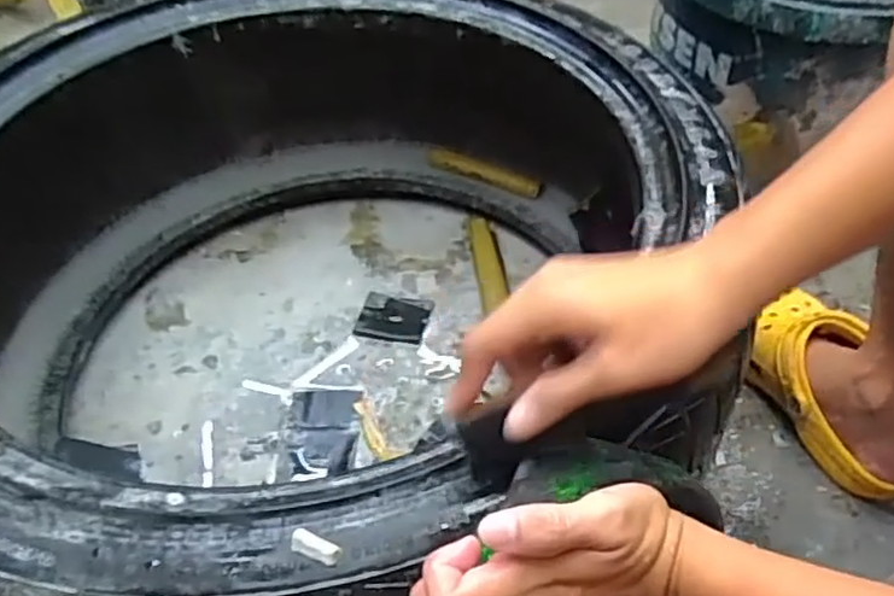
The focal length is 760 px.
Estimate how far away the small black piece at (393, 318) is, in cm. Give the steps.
Edge pixels: (359, 314), (427, 325)
Physical size ≈ 7.2 cm
Apparent size = √((427 - 359)² + (325 - 314)²) = 69 px
Depth = focal length · physical size / apparent size = 760 · 7.2 / 69 = 79.3 cm
